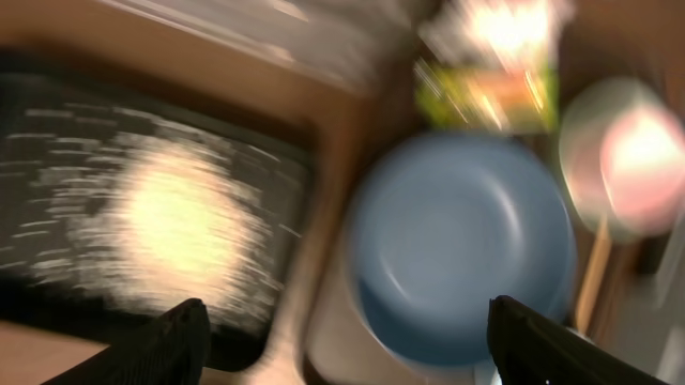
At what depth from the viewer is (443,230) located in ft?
1.09

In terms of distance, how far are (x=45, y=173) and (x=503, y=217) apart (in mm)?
403

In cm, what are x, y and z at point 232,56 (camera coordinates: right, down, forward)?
(-9.6, -11.7, 29.5)

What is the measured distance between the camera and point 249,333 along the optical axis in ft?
1.01

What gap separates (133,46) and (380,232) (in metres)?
0.26

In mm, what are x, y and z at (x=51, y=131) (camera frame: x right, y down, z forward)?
(-234, -50, 273)

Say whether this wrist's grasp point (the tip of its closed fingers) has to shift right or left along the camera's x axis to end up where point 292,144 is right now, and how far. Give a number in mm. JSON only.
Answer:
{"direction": "left", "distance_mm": 45}

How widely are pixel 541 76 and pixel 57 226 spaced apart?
0.45m

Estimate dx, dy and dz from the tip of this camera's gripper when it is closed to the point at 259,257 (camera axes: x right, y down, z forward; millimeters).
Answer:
(-75, 23, 210)

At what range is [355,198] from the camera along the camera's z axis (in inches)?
12.47

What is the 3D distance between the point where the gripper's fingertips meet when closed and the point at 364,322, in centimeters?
24.6

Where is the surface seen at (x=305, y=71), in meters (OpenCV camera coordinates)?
(-0.035, -0.108, 0.305)

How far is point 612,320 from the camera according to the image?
1.207ft

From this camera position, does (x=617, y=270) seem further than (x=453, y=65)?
Yes

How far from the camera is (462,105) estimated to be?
32.3 cm

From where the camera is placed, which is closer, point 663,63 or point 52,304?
point 52,304

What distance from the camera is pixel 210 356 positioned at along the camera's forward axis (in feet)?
0.97

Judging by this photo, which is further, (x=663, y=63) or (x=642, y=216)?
(x=663, y=63)

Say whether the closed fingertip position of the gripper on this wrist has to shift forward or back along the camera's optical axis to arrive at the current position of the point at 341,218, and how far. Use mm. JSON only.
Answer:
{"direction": "forward", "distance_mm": 220}

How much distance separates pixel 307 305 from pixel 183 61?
9.29 inches

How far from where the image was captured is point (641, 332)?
341 millimetres

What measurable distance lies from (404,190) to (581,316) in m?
0.24

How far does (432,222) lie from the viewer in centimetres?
32.9

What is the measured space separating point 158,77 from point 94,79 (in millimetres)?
49

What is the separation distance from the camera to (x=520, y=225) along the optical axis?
1.120ft
